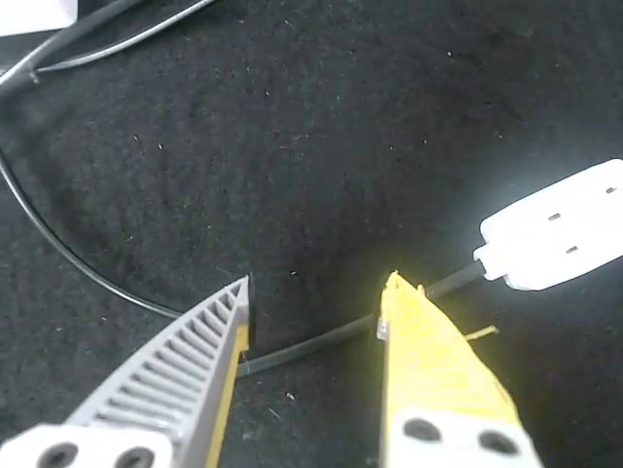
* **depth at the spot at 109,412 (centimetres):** 8
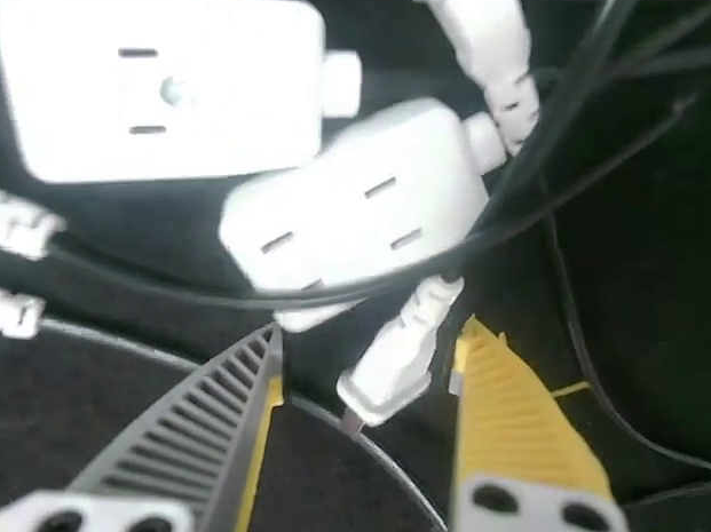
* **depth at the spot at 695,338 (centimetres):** 14
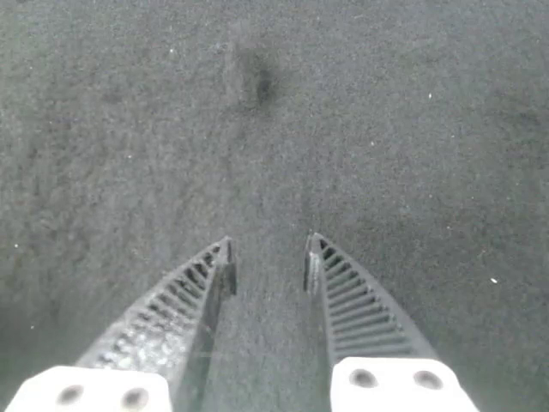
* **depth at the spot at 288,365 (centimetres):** 15
